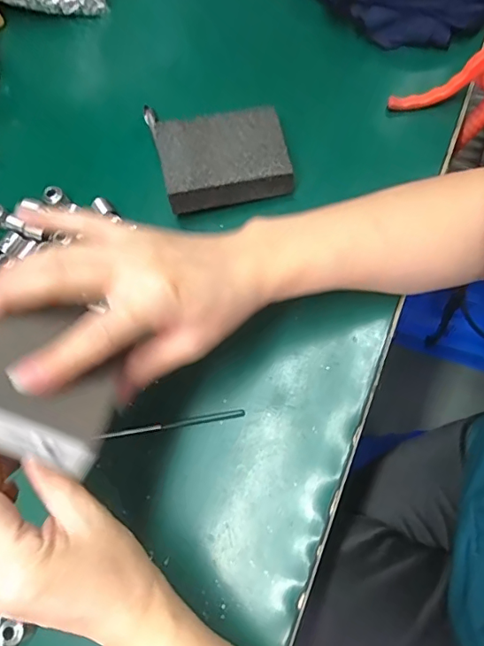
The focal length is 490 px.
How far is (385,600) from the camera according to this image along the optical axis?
356 millimetres

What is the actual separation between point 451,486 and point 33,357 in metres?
0.370

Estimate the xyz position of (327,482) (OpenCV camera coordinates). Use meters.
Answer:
(0.059, 0.110, 0.322)

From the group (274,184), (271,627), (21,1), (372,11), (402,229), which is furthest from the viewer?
(21,1)

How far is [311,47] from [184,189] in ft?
0.656

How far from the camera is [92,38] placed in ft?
1.673

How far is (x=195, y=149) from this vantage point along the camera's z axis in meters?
0.395

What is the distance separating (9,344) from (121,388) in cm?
5.9

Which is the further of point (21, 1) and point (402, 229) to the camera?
point (21, 1)

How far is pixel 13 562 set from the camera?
0.216m

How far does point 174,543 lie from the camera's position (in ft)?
1.067

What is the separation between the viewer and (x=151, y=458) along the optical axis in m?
0.349

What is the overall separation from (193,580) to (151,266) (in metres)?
0.203

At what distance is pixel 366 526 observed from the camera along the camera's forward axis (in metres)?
0.399

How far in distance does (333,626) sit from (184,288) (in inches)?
10.70

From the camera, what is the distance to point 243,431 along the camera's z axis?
1.138ft

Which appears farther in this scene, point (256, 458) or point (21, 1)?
point (21, 1)

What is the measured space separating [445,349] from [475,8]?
72.0cm

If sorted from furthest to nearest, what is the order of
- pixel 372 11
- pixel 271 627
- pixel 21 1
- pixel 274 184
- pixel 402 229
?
pixel 21 1
pixel 372 11
pixel 274 184
pixel 402 229
pixel 271 627

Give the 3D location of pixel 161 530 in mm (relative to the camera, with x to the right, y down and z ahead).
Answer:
(-54, 142, 329)

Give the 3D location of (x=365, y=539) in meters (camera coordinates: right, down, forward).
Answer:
(0.101, 0.178, 0.379)

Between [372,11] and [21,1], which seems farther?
[21,1]

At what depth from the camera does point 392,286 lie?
0.352 metres
